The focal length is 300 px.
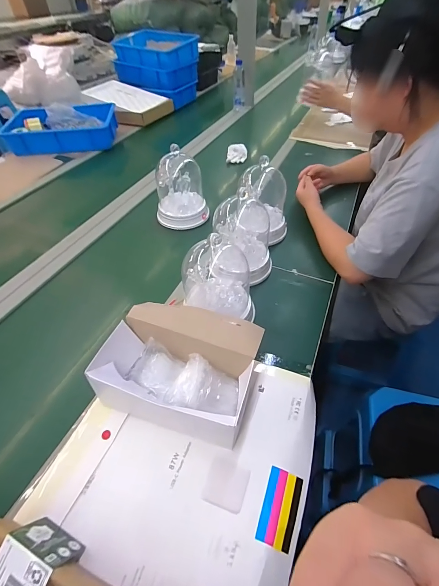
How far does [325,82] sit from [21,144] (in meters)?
1.289

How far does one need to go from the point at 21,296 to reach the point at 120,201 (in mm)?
439

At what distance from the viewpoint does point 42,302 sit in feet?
2.577

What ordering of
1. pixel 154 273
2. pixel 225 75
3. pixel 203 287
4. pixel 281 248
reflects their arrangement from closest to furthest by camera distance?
1. pixel 203 287
2. pixel 281 248
3. pixel 154 273
4. pixel 225 75

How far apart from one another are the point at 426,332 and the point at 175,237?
1510mm

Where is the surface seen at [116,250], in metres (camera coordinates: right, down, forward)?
(-0.318, -0.134, 0.956)

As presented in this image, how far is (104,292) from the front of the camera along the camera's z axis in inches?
37.66

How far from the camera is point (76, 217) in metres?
1.334

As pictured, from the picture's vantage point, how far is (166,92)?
60.63 inches

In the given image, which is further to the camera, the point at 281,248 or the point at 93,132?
the point at 93,132

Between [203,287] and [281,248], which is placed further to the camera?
[281,248]

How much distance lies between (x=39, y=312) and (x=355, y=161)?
104.4 cm

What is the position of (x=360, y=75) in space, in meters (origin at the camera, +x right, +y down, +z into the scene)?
(0.323, -0.497, 0.661)

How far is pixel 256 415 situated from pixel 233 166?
973 millimetres

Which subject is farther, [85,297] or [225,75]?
[225,75]

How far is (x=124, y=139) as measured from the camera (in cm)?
142.4

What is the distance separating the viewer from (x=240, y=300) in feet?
2.000

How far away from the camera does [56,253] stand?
823 mm

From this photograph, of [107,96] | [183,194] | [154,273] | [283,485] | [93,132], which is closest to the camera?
[283,485]

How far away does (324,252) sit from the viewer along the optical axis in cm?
75.8

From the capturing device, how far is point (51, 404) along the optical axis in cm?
88.4

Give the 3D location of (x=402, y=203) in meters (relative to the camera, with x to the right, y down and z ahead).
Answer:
(0.376, -0.184, 0.594)

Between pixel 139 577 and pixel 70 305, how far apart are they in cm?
66.2
